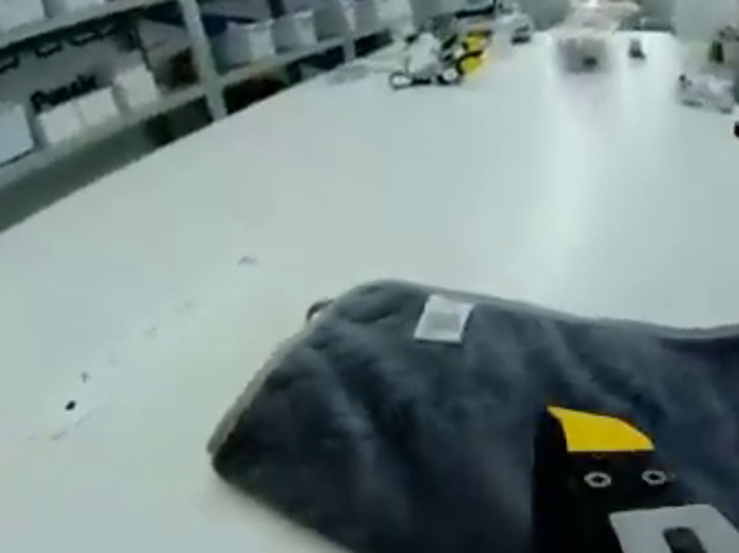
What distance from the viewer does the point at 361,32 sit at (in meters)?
3.764

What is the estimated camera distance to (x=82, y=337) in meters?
0.379

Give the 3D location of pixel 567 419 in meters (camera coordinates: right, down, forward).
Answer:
(0.050, 0.035, 0.105)

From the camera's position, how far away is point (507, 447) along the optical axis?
21.3cm

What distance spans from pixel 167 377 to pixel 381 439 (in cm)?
18.7

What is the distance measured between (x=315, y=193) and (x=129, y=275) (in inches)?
9.80

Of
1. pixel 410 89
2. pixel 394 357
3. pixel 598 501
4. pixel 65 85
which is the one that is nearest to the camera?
pixel 598 501

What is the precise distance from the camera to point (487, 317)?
29.6 centimetres

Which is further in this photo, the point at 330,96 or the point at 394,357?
the point at 330,96

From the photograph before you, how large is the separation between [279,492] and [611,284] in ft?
0.931

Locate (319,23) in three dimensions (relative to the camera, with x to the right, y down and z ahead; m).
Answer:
(-0.321, -1.989, 3.321)

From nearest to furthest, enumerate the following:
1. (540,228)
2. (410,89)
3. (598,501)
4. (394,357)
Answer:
(598,501) < (394,357) < (540,228) < (410,89)

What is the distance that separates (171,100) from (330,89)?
1.416m

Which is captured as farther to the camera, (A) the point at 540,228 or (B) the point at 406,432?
(A) the point at 540,228

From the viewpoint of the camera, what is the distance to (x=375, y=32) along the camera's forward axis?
12.984ft

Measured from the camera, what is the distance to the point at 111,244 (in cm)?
54.9

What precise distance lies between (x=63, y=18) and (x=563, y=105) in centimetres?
192.5

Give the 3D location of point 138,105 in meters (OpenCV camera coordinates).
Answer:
(-1.224, -0.919, 2.179)

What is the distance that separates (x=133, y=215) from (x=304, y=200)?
0.889 ft

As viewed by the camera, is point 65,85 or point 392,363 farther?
point 65,85

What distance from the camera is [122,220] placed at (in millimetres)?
620

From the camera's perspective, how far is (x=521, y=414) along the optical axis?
23.0 cm

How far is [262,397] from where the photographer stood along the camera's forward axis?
252 millimetres
